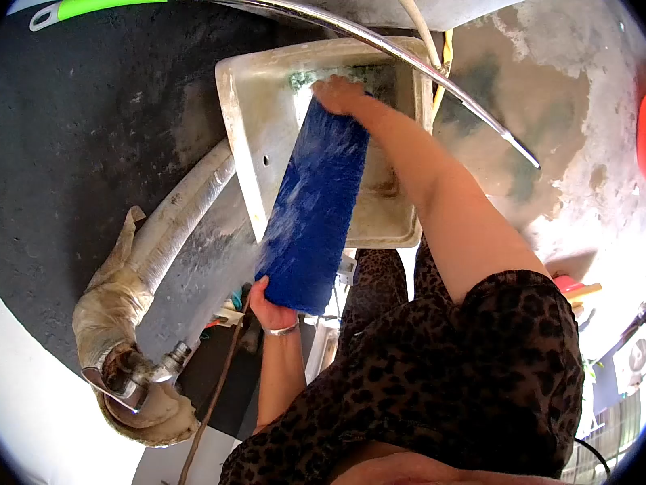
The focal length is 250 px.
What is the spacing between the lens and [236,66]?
35.5 centimetres

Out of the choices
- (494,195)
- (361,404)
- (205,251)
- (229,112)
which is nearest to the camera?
(361,404)

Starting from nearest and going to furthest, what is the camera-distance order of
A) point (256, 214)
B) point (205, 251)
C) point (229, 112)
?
point (229, 112), point (205, 251), point (256, 214)

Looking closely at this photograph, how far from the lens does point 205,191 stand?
392mm

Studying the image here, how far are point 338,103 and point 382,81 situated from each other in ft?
0.884

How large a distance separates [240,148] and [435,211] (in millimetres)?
381

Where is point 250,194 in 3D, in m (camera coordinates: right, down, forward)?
(-0.157, -0.103, 0.519)

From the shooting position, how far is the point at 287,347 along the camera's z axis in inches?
15.46

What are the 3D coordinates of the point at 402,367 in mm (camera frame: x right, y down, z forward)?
(76, 120, 207)

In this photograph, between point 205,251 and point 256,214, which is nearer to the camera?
point 205,251

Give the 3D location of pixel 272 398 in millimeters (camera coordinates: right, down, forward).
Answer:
(-85, 272, 362)

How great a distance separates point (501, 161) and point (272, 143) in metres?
0.893

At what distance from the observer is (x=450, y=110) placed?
2.413ft

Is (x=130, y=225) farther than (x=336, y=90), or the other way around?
(x=336, y=90)

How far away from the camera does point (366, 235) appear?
1.972 feet

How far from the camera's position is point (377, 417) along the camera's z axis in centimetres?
16.5

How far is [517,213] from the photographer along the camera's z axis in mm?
888

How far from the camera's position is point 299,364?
1.314 ft

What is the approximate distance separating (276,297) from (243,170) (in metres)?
0.271

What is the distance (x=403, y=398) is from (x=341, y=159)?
35.8 centimetres

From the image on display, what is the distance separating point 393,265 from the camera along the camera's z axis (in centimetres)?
78.5

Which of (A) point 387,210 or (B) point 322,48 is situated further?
(A) point 387,210

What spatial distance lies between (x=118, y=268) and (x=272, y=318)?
249 mm
